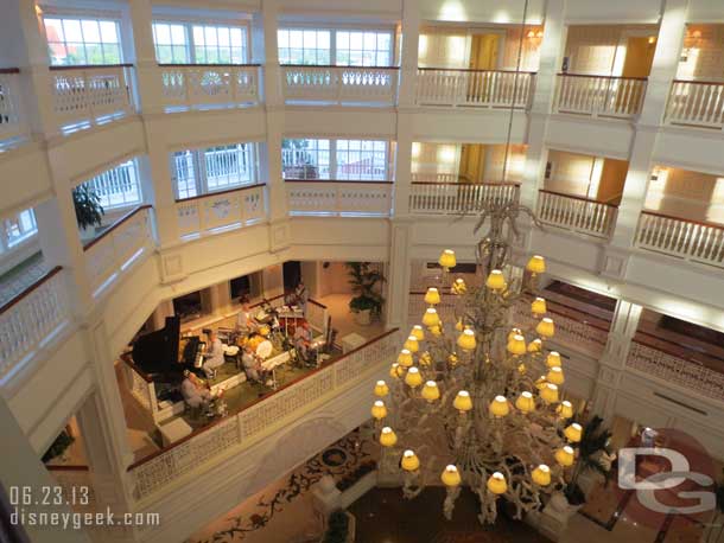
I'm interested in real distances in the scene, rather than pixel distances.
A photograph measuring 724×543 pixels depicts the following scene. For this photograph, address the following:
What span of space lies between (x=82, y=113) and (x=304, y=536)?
889 cm

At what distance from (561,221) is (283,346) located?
6.26 meters

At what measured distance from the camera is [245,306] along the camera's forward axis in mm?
11695

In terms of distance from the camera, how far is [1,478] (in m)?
1.51

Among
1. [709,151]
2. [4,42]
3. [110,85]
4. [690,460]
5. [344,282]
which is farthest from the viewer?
[344,282]

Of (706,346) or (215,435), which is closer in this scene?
(215,435)

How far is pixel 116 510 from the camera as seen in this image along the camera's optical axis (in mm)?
7312

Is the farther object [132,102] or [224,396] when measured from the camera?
[224,396]

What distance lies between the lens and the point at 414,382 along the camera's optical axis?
5.48m

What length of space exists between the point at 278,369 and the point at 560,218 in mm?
6440

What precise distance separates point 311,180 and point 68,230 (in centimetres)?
529

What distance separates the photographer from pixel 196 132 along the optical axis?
28.3 ft

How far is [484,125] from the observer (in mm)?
10469

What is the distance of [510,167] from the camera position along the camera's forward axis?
42.1 ft

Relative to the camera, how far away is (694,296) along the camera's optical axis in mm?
9023

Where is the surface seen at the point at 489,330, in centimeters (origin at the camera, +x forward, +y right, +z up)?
(561, 136, -63)

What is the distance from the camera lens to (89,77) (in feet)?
21.2

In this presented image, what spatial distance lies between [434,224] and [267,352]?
433cm

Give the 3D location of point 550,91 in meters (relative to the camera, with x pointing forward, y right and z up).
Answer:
(10.08, 3.59, 3.44)

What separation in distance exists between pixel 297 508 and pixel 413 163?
8438 mm

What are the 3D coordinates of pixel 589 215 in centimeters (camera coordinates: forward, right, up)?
(1009, 435, 108)

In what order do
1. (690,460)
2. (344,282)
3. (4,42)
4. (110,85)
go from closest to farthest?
(4,42) → (110,85) → (690,460) → (344,282)

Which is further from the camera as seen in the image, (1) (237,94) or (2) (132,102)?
(1) (237,94)
